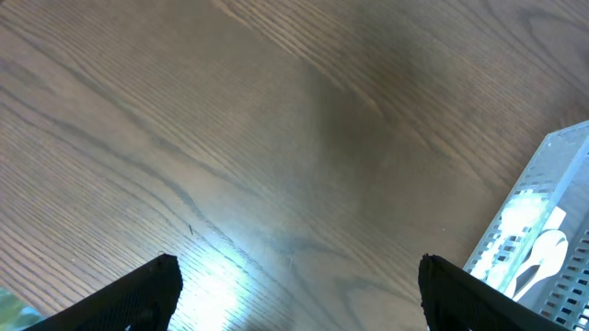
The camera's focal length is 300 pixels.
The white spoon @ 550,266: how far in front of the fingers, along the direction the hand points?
21.0 centimeters

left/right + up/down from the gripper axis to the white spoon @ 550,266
right: 32.2 centimeters, down: 20.7 centimeters

